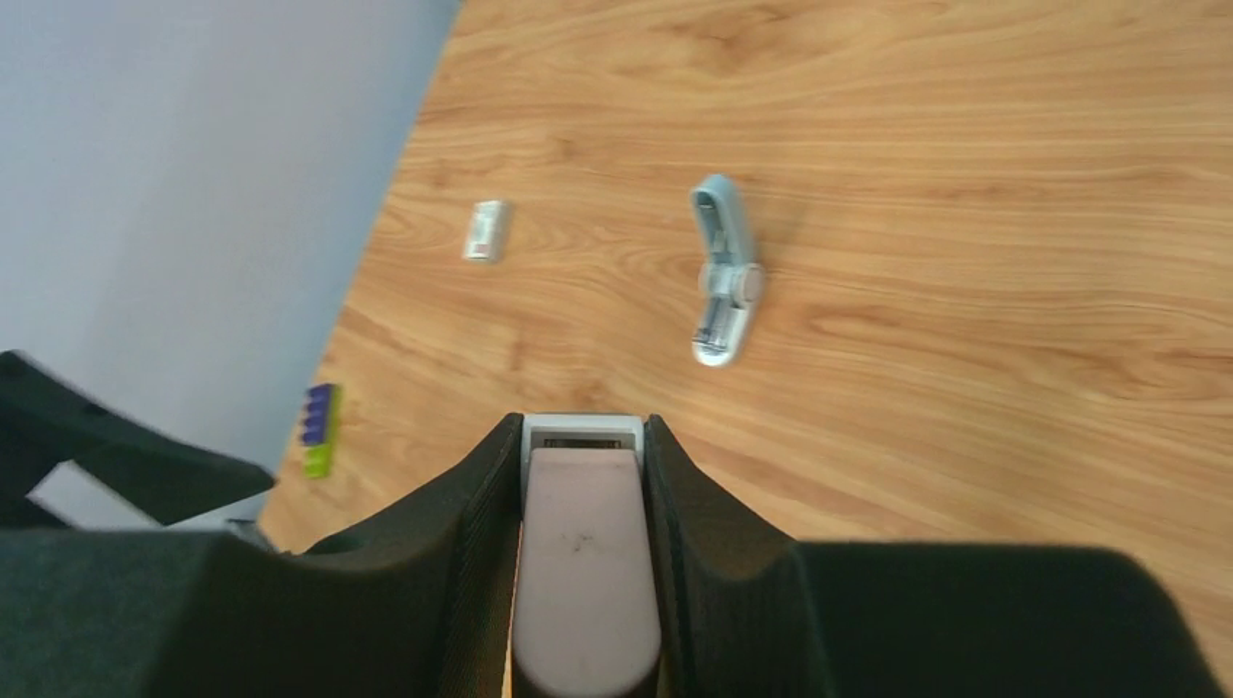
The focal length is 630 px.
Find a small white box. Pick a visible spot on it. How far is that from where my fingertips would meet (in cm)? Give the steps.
Where the fingertips would meet: pixel (585, 428), depth ≈ 14.9 cm
Small white box: pixel (490, 218), depth ≈ 55.4 cm
Ahead = object depth − fingertip depth = 55.4 − 14.9 = 40.5 cm
Right of the fingertips ≈ -10.0 cm
Down from the fingertips ≈ -13.2 cm
Total distance = √(ahead² + right² + down²) = √(40.5² + (-10.0)² + (-13.2)²) = 43.8 cm
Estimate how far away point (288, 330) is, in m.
0.742
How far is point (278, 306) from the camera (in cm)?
72.8
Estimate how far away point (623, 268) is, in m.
0.461
